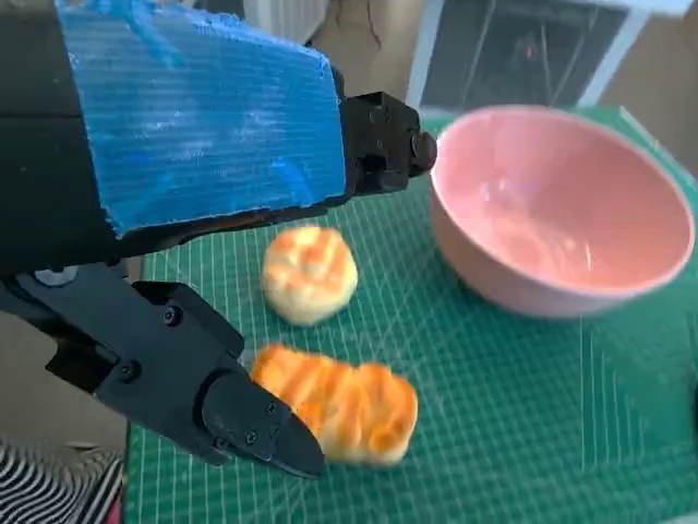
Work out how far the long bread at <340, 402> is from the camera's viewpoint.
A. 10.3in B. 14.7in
A. 10.3in
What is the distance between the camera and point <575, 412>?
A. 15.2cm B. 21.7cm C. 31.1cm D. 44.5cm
C. 31.1cm
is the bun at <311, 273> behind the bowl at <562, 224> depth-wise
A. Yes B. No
B. No
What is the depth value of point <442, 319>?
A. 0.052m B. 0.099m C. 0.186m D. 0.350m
D. 0.350m
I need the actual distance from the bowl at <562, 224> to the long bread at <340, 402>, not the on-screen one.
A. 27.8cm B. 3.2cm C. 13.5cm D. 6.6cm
A. 27.8cm
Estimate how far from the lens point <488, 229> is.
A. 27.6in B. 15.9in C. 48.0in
B. 15.9in
